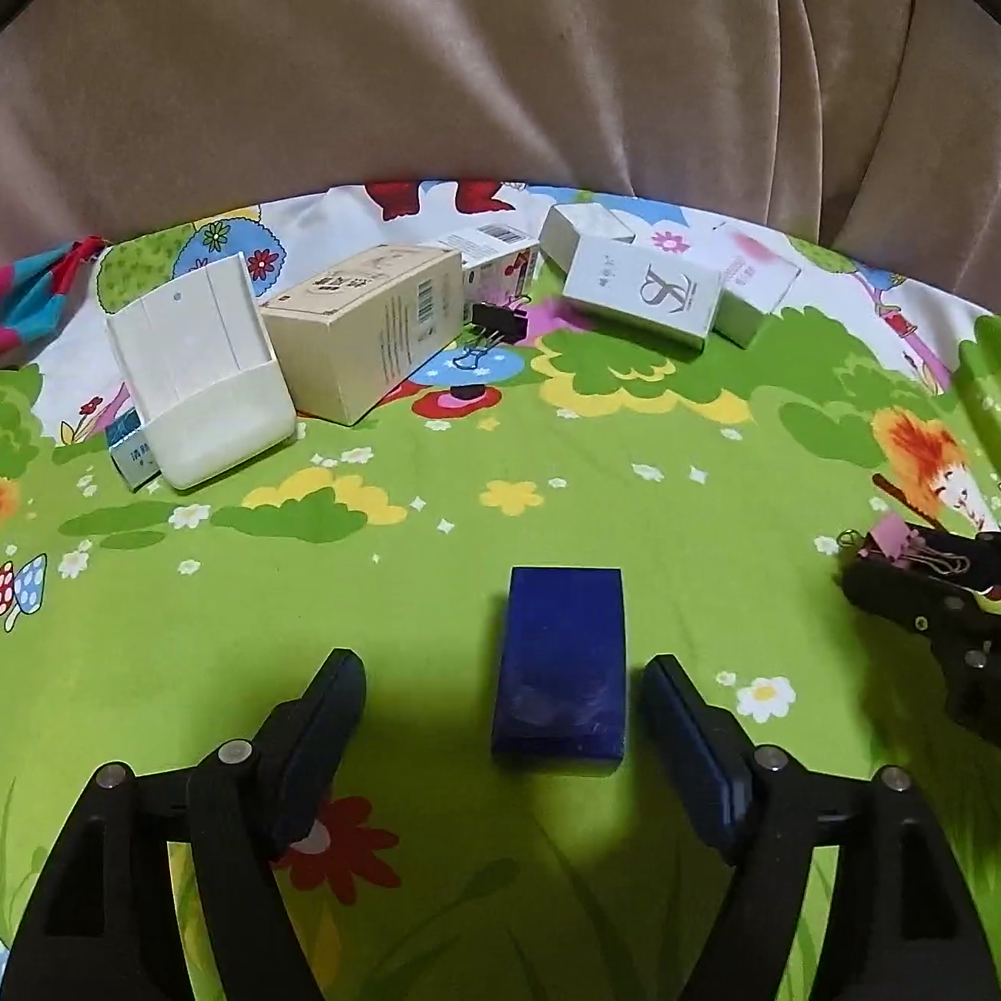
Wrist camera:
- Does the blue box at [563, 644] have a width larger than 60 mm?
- No
